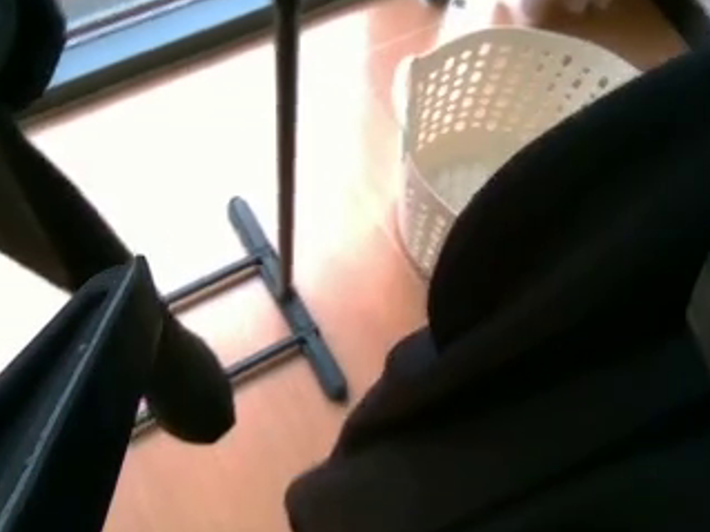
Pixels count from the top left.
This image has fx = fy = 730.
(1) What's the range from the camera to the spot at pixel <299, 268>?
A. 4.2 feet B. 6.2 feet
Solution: A
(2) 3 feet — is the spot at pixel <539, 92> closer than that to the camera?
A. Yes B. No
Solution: B
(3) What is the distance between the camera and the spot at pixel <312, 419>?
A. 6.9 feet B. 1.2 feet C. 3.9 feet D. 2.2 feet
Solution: C
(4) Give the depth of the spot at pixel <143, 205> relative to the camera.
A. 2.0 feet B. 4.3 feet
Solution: B
